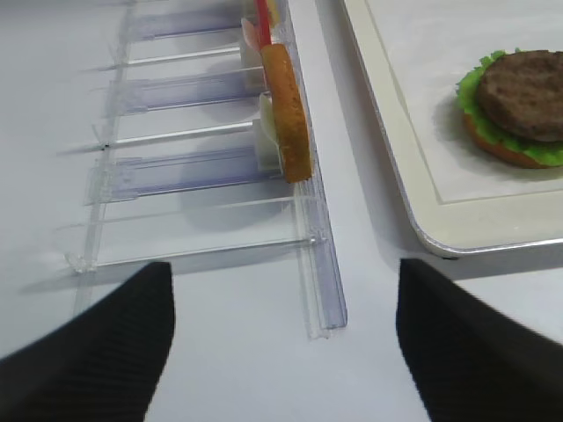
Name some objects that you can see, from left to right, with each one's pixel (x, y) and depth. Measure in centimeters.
1. red slice: [264, 18]; 36.3 cm
2. white paper sheet: [430, 45]; 42.0 cm
3. burger patty: [521, 92]; 32.0 cm
4. beige tray: [523, 221]; 30.7 cm
5. green lettuce leaf: [545, 154]; 31.3 cm

